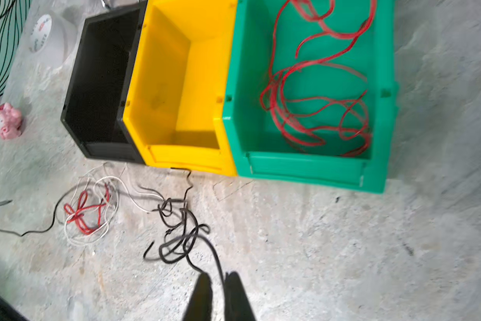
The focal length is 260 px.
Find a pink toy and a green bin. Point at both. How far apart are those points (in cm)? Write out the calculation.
Pink toy: at (8, 118), depth ≈ 52.2 cm
Green bin: at (266, 158), depth ≈ 22.6 cm
Offset in the image plane ≈ 46.2 cm
Depth offset = 52.2 − 22.6 = 29.6 cm
Straight-line distance = √(offset in the image plane² + depth offset²) = √(46.2² + 29.6²) = 54.9 cm
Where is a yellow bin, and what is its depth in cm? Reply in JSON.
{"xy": [173, 123], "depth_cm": 33.6}
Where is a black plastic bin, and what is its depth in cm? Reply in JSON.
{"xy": [111, 31], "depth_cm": 37.3}
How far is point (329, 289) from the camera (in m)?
0.223
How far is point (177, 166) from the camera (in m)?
0.290
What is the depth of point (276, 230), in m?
0.254
